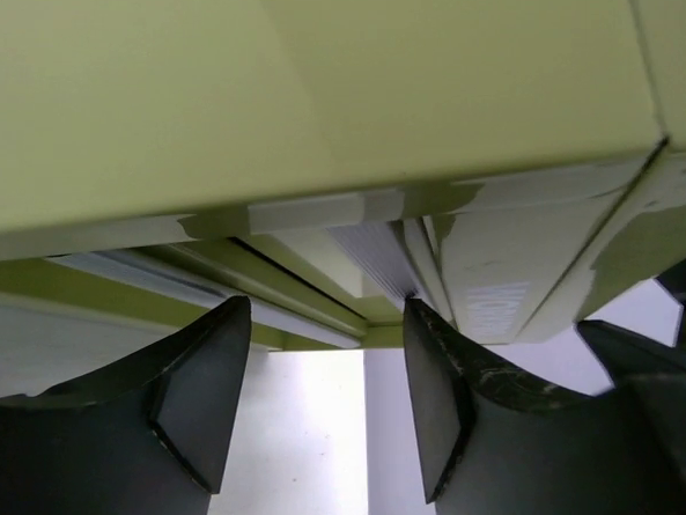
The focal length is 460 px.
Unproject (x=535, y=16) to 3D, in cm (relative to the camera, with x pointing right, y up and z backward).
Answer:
(2.6, 3.2, -6.0)

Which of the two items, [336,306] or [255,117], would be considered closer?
[255,117]

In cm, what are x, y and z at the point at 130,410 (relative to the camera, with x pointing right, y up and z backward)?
(-3.1, -2.2, -6.6)

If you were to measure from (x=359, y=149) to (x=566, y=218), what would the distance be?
1.65 inches

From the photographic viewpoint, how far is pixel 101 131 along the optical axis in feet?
0.262

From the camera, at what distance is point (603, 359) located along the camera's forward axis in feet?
0.681

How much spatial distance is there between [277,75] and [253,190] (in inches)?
0.73

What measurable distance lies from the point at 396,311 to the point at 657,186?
0.227 meters

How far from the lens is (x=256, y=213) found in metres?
0.074

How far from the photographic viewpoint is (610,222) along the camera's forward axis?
81mm

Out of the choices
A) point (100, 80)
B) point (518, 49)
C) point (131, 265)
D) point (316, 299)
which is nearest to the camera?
point (518, 49)

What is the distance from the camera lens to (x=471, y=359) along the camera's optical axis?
0.300 feet

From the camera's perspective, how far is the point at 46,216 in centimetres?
8.1

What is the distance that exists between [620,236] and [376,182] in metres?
0.056

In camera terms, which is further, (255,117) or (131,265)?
(131,265)

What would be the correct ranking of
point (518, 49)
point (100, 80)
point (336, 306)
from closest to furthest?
point (518, 49) → point (100, 80) → point (336, 306)

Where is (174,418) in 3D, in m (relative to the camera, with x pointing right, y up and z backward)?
(-0.031, -0.029, -0.083)

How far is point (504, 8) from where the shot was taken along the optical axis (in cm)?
6.2

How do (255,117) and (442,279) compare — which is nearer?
(255,117)

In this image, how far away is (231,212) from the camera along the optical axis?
74mm

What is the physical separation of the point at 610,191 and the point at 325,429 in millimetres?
444

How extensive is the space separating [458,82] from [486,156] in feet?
0.037

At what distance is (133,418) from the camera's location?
0.067 m
